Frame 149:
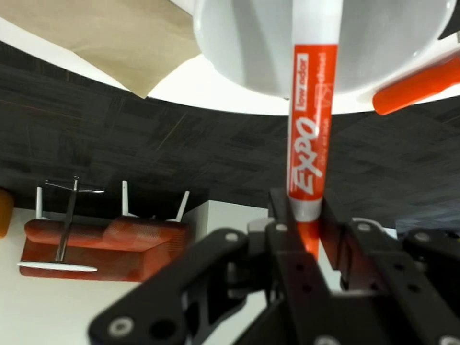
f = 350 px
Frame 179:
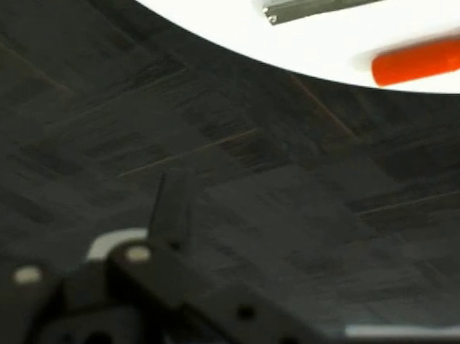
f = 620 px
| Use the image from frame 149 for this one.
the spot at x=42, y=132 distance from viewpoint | 2.3 m |
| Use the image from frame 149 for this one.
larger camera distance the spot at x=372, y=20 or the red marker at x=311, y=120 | The spot at x=372, y=20 |
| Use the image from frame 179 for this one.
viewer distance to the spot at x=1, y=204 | 2.6 m |
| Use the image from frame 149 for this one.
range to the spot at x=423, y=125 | 1.9 m |
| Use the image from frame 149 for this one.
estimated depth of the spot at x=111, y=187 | 3.6 m |
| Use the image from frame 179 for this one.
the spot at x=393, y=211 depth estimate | 2.2 m |
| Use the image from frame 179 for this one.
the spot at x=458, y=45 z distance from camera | 0.4 m |
